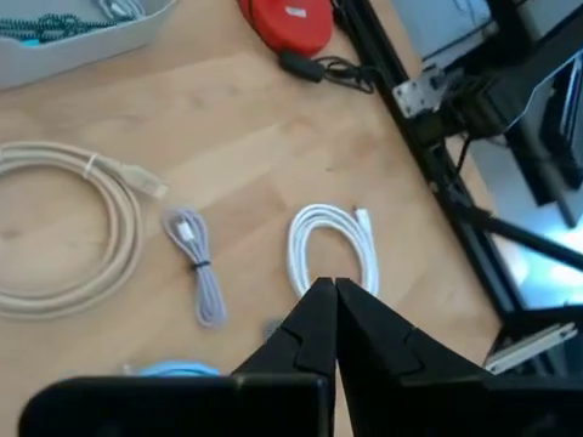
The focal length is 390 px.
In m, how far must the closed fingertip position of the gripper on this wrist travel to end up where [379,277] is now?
0.43

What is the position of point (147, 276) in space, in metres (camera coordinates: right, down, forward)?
(-0.126, 0.050, 0.343)

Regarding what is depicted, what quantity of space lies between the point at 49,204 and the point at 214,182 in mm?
151

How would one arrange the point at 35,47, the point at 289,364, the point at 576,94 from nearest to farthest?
the point at 289,364, the point at 35,47, the point at 576,94

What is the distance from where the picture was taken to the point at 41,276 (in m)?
0.30

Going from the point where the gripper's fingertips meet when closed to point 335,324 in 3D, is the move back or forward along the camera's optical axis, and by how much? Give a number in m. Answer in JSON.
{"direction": "back", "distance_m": 0.029}

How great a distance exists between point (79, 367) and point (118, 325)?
0.04 meters

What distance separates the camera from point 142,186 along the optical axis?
0.34 meters

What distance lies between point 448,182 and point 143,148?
1.585 feet

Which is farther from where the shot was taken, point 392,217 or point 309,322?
point 392,217

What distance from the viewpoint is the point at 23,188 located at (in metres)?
0.30

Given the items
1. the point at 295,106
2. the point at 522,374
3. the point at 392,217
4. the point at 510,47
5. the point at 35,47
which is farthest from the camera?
the point at 510,47

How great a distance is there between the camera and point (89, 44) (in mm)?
324

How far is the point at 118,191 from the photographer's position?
335 millimetres

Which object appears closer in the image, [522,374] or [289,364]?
[289,364]

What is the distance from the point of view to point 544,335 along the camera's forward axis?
23.86 inches

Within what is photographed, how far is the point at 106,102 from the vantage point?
36.2 centimetres

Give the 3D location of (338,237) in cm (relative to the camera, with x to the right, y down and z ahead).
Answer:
(5.9, 2.4, 49.2)

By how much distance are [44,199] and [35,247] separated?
3.9 cm

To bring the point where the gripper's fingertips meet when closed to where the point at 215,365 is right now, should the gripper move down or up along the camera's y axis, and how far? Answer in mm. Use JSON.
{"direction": "down", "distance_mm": 115}

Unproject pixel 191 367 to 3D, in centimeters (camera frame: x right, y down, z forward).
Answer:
(-8.5, 12.6, 33.2)

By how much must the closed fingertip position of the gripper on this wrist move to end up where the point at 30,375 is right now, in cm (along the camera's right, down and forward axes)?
(-19.6, 9.2, 16.8)

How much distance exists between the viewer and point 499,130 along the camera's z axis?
1.814ft

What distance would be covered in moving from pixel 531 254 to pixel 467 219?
258 mm

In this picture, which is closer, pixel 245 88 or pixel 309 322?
pixel 309 322

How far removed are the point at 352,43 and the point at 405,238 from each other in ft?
1.04

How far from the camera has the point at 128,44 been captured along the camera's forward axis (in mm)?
373
